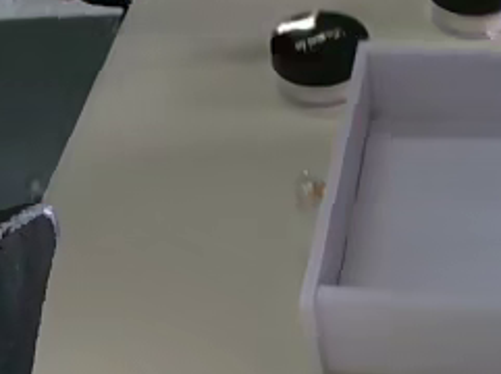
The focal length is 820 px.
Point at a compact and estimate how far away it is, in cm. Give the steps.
Pixel: (314, 44)
Endpoints: (319, 11), (319, 104)
Size in the image = 104 - 11 = 93 px
Physical size ≈ 5.1 cm
Distance from the camera = focal length · physical size / size in the image = 820 · 5.1 / 93 = 45.0 cm
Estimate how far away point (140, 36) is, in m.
0.495
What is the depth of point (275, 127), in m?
0.429
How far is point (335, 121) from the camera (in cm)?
42.8
